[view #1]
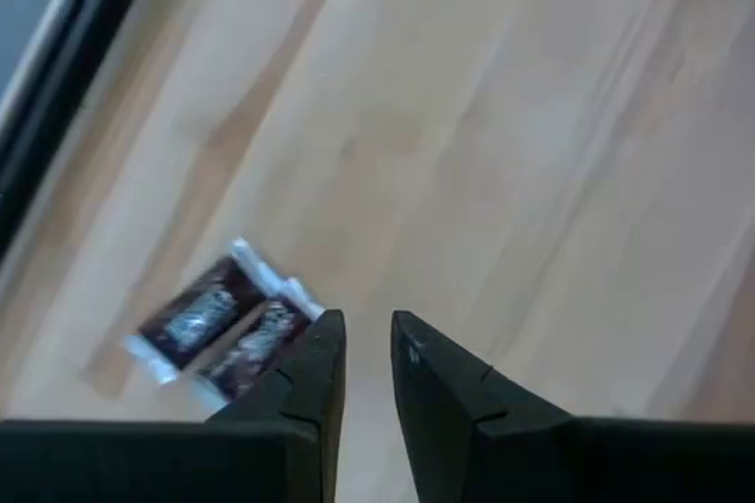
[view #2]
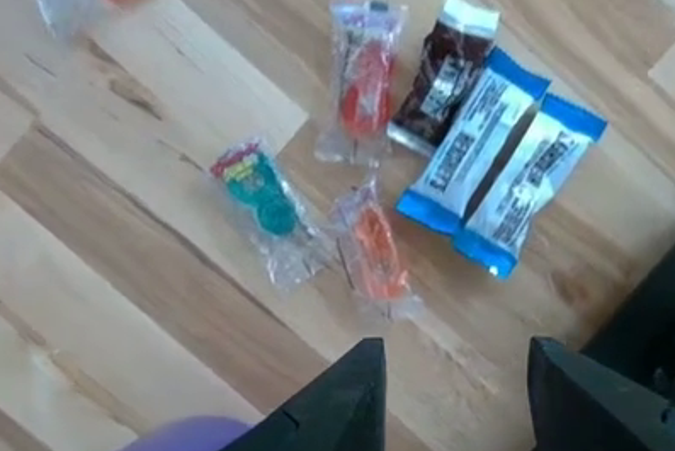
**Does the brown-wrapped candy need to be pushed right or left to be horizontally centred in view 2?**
Left

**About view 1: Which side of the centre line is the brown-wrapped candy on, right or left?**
Left

